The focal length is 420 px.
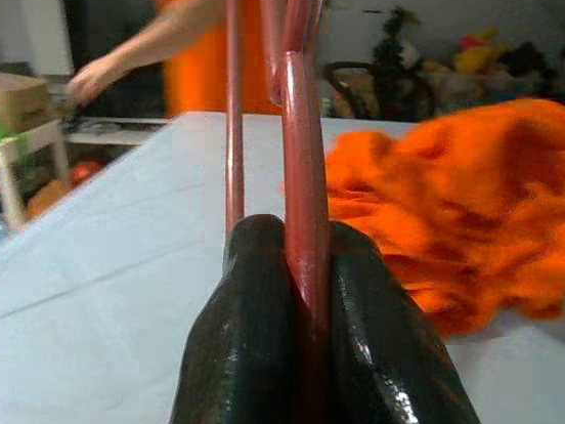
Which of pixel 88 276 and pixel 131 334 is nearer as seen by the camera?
pixel 131 334

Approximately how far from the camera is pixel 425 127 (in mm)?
351

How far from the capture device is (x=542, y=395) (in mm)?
240

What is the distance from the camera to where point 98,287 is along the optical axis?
301mm

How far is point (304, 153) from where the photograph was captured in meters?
0.08

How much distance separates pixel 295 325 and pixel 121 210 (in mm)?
391

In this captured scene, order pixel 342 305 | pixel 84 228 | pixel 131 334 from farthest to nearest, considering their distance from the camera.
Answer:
pixel 84 228 > pixel 131 334 > pixel 342 305

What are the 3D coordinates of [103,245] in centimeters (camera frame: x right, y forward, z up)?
(-15.5, 35.7, -2.9)

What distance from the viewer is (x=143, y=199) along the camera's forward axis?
1.484ft

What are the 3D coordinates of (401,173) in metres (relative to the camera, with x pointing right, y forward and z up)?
(0.094, 0.330, 0.030)

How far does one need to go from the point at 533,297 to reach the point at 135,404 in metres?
0.25

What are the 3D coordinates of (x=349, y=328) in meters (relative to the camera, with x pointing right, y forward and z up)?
(0.010, 0.061, -0.017)

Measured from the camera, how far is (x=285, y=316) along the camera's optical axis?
0.204 ft

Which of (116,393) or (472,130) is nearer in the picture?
(116,393)

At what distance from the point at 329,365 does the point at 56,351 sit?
0.23 metres

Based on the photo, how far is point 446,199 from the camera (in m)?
0.30

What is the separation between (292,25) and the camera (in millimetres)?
89

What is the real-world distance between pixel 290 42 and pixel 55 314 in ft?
0.84

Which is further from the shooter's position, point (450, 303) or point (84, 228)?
point (84, 228)

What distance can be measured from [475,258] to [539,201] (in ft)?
0.18

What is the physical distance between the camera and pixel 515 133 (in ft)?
0.94

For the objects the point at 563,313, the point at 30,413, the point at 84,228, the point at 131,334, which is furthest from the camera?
the point at 84,228

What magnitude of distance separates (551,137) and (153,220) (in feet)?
1.10
